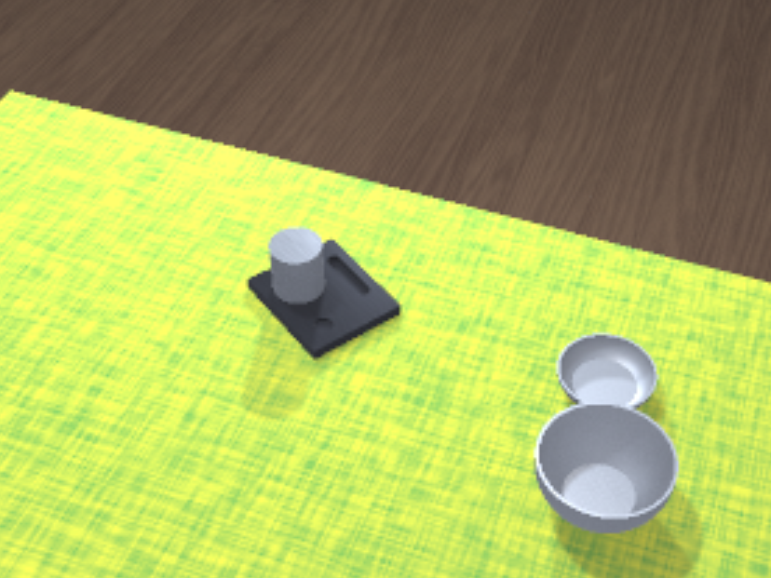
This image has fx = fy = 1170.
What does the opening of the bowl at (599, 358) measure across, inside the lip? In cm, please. 8
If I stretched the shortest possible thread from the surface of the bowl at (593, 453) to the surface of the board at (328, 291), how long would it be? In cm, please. 19
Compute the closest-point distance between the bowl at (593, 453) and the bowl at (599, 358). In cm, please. 2
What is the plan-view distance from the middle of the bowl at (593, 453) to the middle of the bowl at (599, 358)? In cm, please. 11
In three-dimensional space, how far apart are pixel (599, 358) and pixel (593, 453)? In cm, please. 10
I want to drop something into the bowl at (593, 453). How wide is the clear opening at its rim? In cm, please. 10
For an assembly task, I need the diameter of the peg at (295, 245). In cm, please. 4
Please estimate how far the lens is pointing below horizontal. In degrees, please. 46
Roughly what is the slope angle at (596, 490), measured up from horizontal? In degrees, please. 0
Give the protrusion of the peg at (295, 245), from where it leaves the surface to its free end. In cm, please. 5
